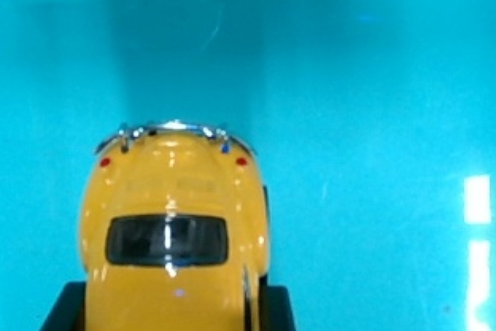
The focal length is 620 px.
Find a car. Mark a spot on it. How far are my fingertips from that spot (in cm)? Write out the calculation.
Where the fingertips would meet: pixel (179, 320), depth ≈ 16.4 cm
Car: pixel (175, 206), depth ≈ 13.8 cm
Ahead = object depth − fingertip depth = 13.8 − 16.4 = -2.6 cm
Right of the fingertips ≈ 0.1 cm
Down from the fingertips ≈ -3.5 cm
Distance = √(ahead² + right² + down²) = √((-2.6)² + 0.1² + (-3.5)²) = 4.4 cm
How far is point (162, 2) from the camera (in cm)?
23.2
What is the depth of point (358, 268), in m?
0.231
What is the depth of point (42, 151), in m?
0.255
